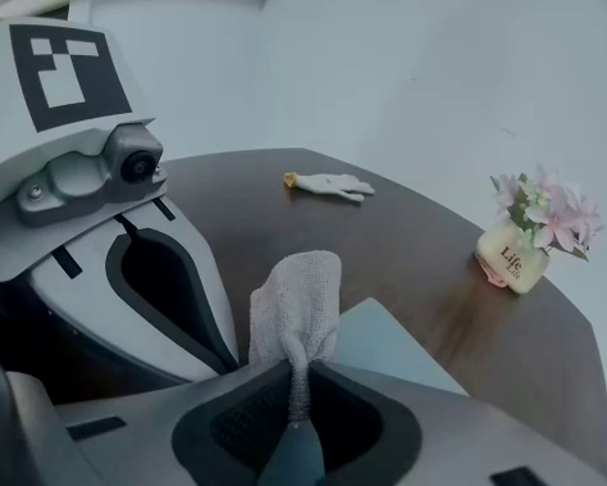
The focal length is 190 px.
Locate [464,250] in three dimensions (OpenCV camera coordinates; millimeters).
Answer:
(301, 7, 307)

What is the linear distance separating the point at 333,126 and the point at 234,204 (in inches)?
24.31

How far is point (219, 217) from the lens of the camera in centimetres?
29.1

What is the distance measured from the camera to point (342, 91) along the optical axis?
0.650 m

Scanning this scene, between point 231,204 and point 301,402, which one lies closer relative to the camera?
point 301,402

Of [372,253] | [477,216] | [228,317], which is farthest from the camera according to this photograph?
[477,216]

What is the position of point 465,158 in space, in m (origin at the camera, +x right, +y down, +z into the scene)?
(0.430, -0.236, 0.421)

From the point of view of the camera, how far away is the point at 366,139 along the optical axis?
2.107 feet

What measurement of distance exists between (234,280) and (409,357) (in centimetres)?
17.3

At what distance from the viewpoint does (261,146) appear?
1105mm

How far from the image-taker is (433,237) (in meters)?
0.325

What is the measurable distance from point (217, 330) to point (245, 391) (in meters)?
0.044

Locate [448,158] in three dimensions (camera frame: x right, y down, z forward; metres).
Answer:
(0.402, -0.244, 0.457)

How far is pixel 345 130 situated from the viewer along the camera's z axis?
2.298 ft

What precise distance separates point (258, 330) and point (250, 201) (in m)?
0.269

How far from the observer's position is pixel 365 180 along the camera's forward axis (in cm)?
56.1

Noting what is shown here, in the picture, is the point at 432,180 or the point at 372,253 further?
the point at 432,180

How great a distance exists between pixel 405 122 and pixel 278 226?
0.549m

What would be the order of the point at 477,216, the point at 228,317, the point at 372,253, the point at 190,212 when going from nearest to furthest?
1. the point at 228,317
2. the point at 372,253
3. the point at 190,212
4. the point at 477,216

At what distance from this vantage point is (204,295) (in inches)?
4.00

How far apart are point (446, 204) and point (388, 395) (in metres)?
0.606

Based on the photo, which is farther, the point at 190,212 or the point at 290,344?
the point at 190,212

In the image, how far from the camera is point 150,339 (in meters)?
0.065
